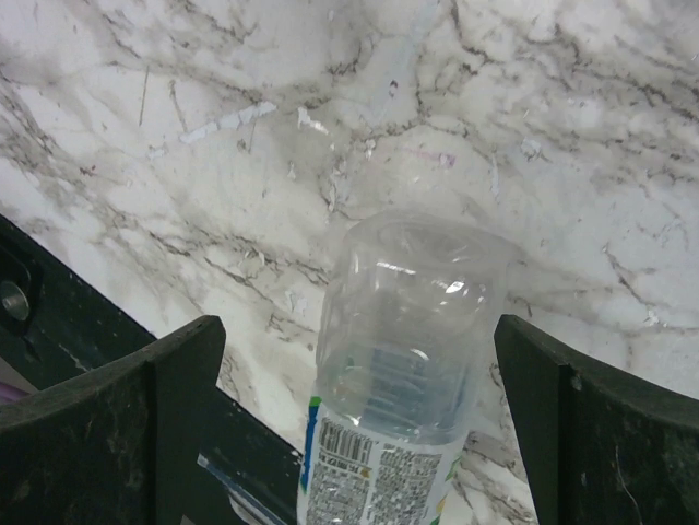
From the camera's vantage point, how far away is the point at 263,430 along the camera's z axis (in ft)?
0.97

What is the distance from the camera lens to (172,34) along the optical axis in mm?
237

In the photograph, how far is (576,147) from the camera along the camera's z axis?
0.17m

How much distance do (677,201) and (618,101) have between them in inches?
1.66

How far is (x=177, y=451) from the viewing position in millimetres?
117

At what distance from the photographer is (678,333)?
0.18 m

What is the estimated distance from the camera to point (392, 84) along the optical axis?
19.6 cm

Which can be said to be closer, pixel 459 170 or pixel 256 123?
pixel 459 170

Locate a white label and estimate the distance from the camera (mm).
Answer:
(372,479), 185 mm

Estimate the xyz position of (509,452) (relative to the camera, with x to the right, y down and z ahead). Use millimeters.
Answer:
(78, 92, 224)

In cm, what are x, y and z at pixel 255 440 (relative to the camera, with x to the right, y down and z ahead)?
(-5.9, 11.2, 30.1)

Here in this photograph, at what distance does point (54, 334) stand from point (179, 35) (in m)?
0.24

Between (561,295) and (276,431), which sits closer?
(561,295)

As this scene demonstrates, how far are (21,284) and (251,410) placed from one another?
0.19m

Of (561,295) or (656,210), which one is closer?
(656,210)

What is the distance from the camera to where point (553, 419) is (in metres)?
0.10

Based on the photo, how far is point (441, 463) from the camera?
0.609 feet

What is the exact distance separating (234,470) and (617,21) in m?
0.32
